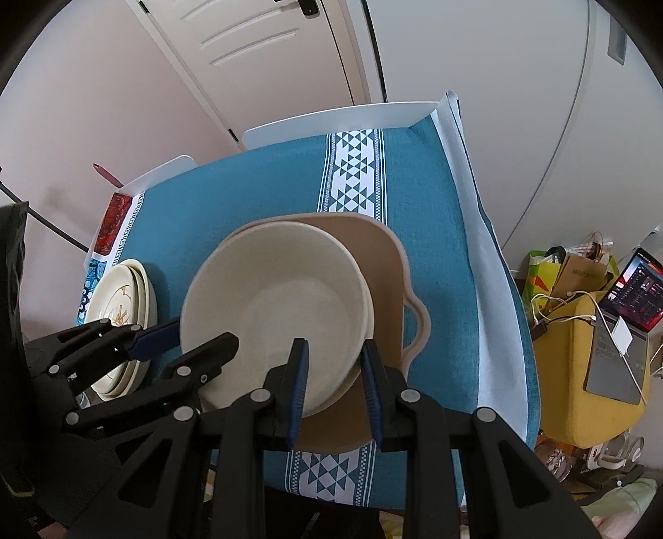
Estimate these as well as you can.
Operator: If I'm looking through this camera, how far away is point (528, 345)?
Robot: 0.116 meters.
Operator: If I'm looking through this camera, how far away is point (455, 231)?
Robot: 0.197 meters.
Operator: If I'm looking through this camera, how far away is point (469, 385)?
Robot: 0.151 meters.
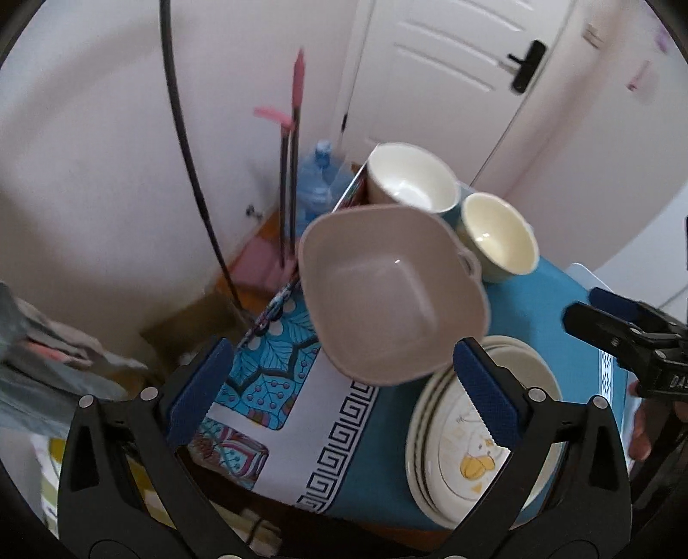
Operator: If I'm looking through this camera, how far away is point (421, 166)?
Robot: 0.314 meters.
Operator: If I'm looking through this camera, how far away is point (382, 76)?
Robot: 0.945 meters.
Operator: If I'm looking through this camera, how far away is point (259, 168)?
Robot: 0.903 meters.
